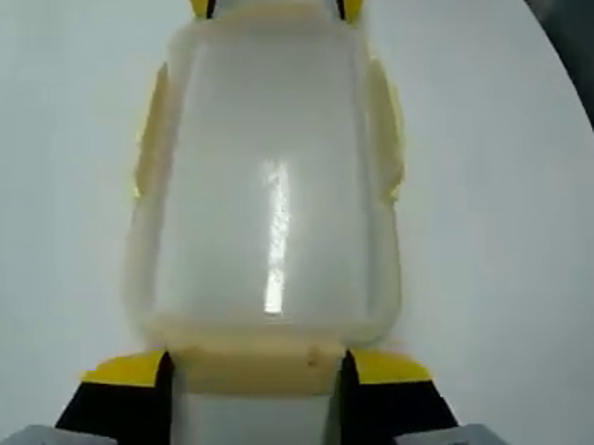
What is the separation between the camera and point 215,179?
151 mm

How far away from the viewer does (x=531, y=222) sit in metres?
0.150

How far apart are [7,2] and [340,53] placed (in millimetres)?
380

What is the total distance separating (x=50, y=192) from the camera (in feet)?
0.498

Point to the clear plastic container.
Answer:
(267, 176)

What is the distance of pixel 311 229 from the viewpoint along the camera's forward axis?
5.71 inches

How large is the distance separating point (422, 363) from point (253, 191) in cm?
10.3

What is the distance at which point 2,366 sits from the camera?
12.0 cm

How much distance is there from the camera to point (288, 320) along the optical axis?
132 mm

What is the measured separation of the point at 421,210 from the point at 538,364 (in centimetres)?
9.8

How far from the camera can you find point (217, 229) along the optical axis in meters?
0.144

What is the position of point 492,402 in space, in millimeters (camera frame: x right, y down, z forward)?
(87, 81, 123)

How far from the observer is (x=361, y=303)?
13.6 cm

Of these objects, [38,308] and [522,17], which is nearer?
[38,308]

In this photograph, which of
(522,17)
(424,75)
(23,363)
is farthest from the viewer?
(522,17)

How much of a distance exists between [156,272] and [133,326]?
0.026 meters

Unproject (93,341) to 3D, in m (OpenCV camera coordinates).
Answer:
(-0.087, 0.055, 0.129)

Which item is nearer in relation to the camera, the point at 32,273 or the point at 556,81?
the point at 32,273
